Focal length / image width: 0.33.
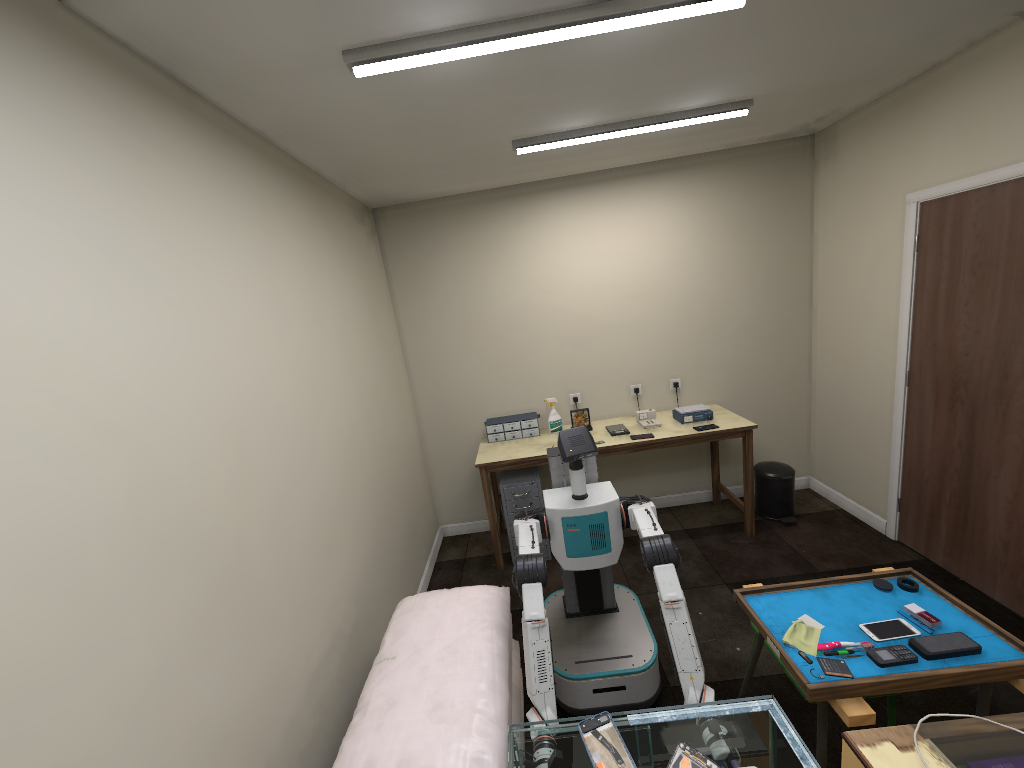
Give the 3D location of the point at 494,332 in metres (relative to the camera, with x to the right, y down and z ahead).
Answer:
(-0.131, -0.385, 2.804)

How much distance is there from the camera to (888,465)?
2337 mm

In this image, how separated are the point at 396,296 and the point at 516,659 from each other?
2327 mm

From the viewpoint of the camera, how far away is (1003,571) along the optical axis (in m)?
1.822

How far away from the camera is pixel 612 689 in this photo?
5.165 feet

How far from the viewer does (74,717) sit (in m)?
0.677

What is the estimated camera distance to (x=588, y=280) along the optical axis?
107.12 inches

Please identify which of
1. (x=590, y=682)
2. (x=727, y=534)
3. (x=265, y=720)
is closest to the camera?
(x=265, y=720)

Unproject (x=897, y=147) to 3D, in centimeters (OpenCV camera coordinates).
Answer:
(207.0, -127.0, 201.4)

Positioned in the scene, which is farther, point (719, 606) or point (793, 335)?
point (793, 335)

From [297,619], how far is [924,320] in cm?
324.3

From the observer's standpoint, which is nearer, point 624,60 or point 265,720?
point 265,720

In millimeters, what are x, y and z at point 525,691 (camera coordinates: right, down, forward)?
(65, 1473, 1796)

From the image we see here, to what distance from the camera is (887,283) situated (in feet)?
7.137

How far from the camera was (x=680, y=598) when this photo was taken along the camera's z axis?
3.675 feet

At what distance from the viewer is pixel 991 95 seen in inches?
63.40

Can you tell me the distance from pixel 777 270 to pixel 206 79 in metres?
3.238

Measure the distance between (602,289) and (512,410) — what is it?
3.699 ft

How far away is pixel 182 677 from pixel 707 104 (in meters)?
2.840

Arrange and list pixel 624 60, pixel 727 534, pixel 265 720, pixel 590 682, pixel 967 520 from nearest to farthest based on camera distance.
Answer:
1. pixel 265 720
2. pixel 624 60
3. pixel 590 682
4. pixel 967 520
5. pixel 727 534

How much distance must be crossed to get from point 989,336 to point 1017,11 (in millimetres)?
1280

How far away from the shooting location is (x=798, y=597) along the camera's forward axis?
4.078 ft

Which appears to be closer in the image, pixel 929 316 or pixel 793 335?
pixel 929 316
